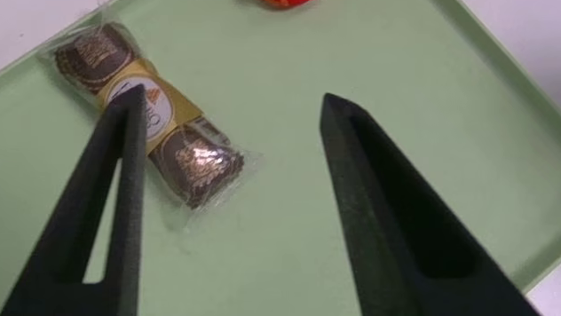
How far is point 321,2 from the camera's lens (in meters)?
0.356

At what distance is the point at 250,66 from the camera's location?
34.0cm

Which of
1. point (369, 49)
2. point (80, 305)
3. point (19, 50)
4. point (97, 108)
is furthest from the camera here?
point (369, 49)

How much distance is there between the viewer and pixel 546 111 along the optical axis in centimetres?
36.1

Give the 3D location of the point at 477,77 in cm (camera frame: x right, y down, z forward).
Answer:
(11.5, -4.9, 36.3)

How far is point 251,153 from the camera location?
32.9cm

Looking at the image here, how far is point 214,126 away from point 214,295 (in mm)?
91

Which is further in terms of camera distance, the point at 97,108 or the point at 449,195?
the point at 449,195

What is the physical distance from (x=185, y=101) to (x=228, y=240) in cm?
7.9

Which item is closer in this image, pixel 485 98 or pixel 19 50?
pixel 19 50

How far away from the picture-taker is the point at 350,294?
323 mm

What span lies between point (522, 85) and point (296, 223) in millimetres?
159

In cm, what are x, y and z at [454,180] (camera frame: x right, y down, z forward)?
(9.7, 1.2, 34.7)

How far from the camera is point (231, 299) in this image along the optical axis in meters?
0.311

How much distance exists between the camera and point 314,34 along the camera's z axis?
0.351 metres

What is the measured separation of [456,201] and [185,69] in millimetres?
172

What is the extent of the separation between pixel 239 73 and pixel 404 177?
233 mm

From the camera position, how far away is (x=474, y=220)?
0.344 meters

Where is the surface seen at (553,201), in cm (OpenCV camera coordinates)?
(15.2, 2.4, 35.4)

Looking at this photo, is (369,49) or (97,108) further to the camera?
(369,49)

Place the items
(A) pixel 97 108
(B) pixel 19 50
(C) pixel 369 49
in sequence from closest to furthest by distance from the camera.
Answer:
(A) pixel 97 108, (B) pixel 19 50, (C) pixel 369 49

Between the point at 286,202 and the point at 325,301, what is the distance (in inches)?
2.21

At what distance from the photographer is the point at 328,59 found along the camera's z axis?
349mm
